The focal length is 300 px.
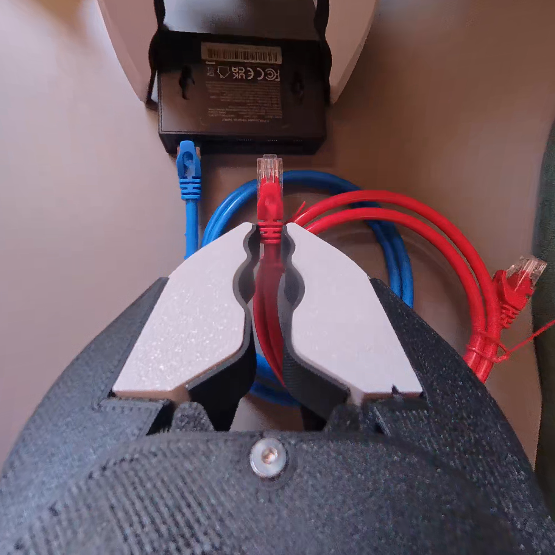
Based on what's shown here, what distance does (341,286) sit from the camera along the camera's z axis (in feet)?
0.31

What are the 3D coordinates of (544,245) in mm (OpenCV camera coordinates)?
(170, -23, 197)

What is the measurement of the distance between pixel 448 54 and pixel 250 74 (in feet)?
0.46

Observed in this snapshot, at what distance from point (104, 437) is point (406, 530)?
0.05 metres

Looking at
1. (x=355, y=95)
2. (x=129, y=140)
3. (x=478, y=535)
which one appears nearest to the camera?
(x=478, y=535)

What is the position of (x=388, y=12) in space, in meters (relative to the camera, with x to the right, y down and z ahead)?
(0.071, -0.171, 0.180)

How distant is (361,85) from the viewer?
178 millimetres

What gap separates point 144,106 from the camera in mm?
156

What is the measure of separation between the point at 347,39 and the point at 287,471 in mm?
167

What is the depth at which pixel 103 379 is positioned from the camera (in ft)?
0.22

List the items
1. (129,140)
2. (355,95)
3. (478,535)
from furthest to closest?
(355,95) > (129,140) > (478,535)

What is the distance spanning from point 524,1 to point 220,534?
1.079ft

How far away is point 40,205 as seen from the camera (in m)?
0.15

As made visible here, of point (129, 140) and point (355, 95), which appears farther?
point (355, 95)

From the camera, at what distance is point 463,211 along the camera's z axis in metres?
0.19

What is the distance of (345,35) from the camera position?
132 mm

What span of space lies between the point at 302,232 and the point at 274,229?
0.065 feet

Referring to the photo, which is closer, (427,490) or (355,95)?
(427,490)

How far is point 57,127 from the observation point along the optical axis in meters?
0.15

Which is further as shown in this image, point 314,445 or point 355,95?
point 355,95

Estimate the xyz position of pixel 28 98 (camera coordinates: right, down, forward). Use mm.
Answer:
(-129, -94, 145)

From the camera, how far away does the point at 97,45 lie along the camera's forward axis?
0.493 feet

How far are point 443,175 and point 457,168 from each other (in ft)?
0.04
